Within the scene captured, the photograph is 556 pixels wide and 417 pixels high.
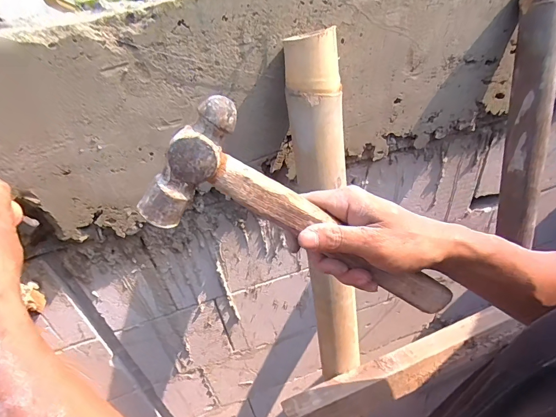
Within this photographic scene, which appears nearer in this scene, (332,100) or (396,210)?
(396,210)

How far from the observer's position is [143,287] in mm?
575

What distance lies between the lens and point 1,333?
240 mm

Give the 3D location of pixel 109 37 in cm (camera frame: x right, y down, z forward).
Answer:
(-17.0, -17.2, 36.0)

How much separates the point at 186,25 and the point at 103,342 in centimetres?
53.7

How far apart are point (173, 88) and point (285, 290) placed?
1.407ft

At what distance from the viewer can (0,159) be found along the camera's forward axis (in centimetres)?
38.2

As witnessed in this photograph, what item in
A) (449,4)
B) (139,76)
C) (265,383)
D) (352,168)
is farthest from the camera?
(265,383)

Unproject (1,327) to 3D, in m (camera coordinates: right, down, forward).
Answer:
(-0.187, 0.080, 0.242)

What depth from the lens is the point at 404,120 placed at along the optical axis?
0.52 meters

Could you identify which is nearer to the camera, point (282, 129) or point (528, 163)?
point (282, 129)

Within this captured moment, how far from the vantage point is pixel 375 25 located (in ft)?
1.39

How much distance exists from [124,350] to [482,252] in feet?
2.04

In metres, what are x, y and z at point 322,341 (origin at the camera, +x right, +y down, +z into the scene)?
(0.067, 0.199, 0.535)

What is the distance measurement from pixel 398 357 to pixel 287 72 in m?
0.44

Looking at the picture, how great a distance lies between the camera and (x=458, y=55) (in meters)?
0.48

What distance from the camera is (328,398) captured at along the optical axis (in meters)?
0.50

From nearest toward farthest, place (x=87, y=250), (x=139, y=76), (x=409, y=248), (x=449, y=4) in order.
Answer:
(x=409, y=248) < (x=139, y=76) < (x=449, y=4) < (x=87, y=250)

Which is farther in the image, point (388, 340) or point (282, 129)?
point (388, 340)

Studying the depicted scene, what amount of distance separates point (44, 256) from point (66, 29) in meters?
0.30

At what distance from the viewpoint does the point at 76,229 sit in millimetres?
456

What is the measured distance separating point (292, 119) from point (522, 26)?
12.99 inches

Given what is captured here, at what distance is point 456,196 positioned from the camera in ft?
2.21
